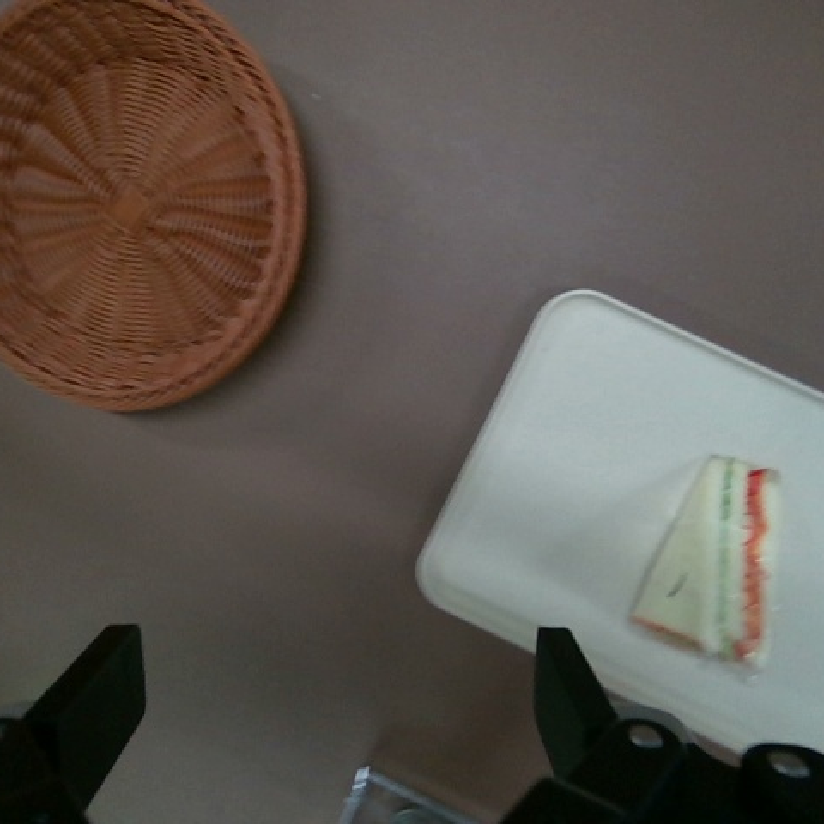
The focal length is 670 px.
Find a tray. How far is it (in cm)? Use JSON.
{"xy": [579, 431], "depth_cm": 49.2}
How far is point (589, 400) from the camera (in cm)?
48.7
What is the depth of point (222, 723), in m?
0.578
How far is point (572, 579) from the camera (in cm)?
50.9
